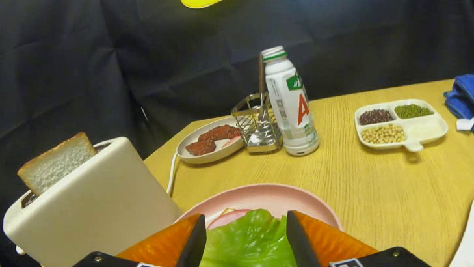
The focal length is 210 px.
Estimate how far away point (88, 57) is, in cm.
78.3
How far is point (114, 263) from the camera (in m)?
0.06
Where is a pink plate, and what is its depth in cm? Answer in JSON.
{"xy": [279, 198], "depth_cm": 24.7}
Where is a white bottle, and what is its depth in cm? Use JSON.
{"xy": [284, 84], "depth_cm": 30.1}
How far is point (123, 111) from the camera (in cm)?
96.1
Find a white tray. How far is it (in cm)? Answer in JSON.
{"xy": [426, 127], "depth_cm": 24.7}
